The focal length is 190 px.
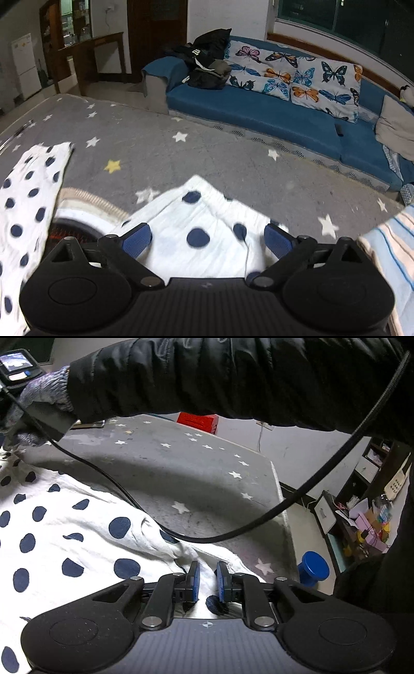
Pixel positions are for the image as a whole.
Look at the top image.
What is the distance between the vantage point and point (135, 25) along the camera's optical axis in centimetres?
168.8

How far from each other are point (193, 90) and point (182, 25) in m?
1.066

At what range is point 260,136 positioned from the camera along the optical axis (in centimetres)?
102.3

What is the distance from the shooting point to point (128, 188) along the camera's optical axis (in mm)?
205

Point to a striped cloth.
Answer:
(388,248)

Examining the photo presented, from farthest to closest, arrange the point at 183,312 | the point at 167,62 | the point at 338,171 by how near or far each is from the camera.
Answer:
the point at 167,62, the point at 338,171, the point at 183,312

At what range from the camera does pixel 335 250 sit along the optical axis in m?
0.070

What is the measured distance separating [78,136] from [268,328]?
0.355 metres

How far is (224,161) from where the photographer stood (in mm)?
241

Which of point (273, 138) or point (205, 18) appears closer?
point (273, 138)

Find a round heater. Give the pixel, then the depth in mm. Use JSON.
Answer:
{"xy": [77, 219], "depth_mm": 173}

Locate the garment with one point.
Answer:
[28, 197]

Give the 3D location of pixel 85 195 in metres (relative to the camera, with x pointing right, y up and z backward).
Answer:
(-0.142, -0.020, -0.194)

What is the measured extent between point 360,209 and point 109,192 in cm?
31.7

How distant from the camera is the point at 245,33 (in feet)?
4.472

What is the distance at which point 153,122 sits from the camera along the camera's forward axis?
0.300m

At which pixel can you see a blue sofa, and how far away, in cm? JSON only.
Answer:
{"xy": [272, 114], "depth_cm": 104.1}

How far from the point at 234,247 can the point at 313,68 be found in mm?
1542

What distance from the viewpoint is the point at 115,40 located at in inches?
69.72

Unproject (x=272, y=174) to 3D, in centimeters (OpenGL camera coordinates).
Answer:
(8.2, 0.6, -23.0)

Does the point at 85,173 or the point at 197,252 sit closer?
the point at 197,252
